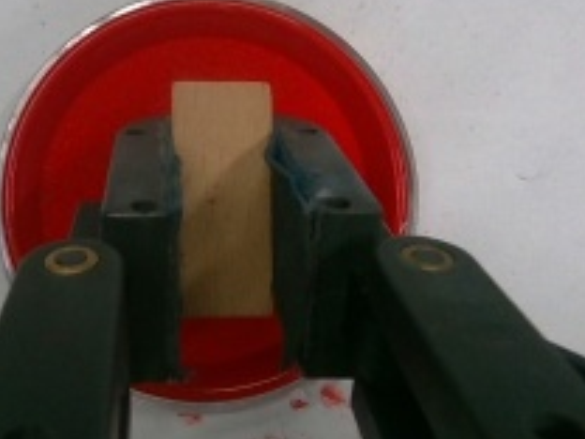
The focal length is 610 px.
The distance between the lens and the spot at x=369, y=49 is 5.2 in.
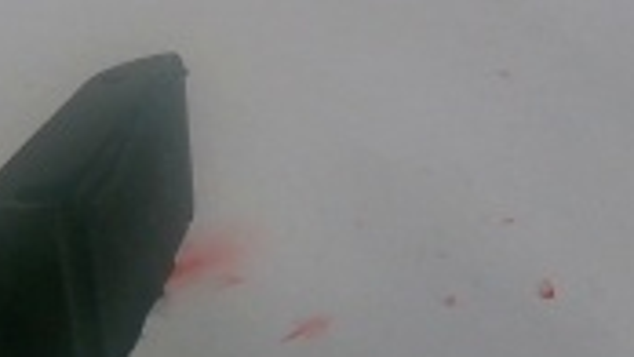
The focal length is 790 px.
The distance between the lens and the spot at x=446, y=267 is 7.4 in.
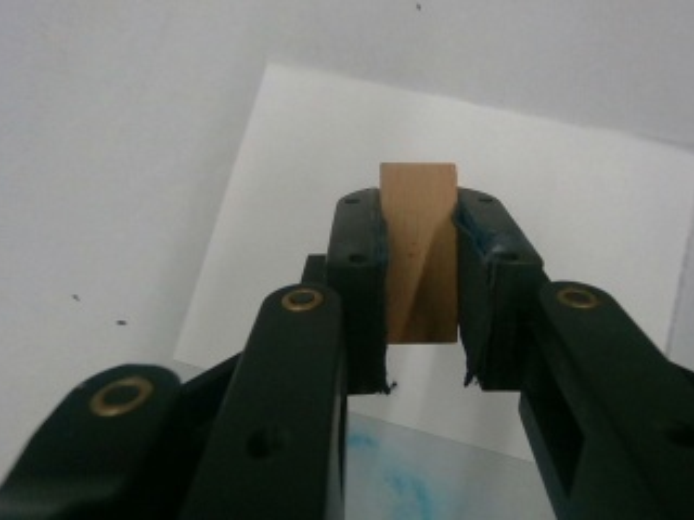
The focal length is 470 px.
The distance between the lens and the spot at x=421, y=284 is 4.1 in.
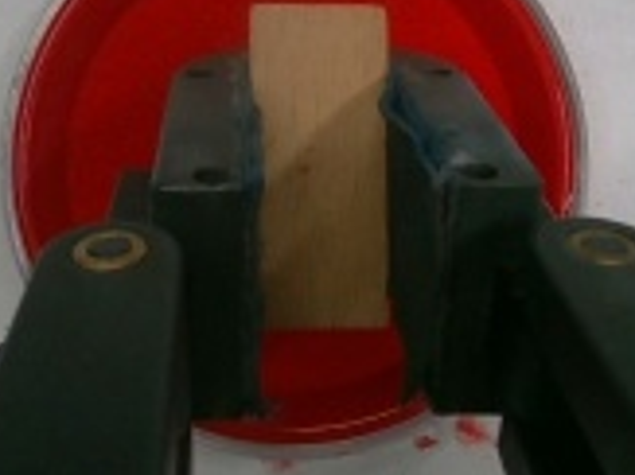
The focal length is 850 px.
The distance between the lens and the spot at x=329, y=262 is 4.1 in.
